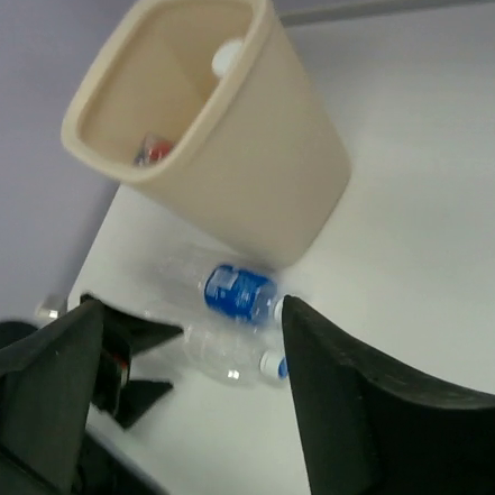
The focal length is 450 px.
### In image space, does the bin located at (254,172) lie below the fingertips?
no

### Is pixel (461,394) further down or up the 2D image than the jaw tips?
down

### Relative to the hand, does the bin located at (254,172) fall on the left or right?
right

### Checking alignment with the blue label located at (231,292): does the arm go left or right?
right

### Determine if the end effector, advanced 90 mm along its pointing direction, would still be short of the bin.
yes

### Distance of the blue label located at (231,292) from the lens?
519 mm

